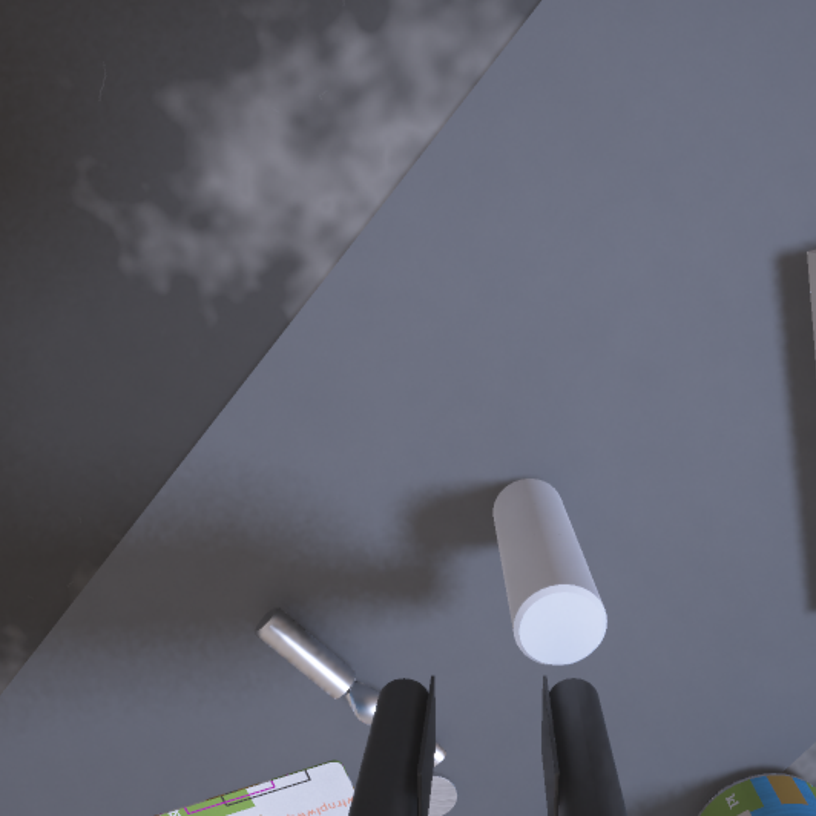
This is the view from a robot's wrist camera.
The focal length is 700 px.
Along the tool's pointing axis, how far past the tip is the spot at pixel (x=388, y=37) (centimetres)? Approx. 5.0 cm.
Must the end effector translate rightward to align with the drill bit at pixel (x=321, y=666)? No
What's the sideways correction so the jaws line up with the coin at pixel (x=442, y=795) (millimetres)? Probably 17 mm to the left.
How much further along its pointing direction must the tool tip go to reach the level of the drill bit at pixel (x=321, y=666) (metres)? 0.054 m or so.
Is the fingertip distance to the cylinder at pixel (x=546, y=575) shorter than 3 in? Yes
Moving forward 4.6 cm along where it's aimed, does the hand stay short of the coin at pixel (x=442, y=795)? Yes
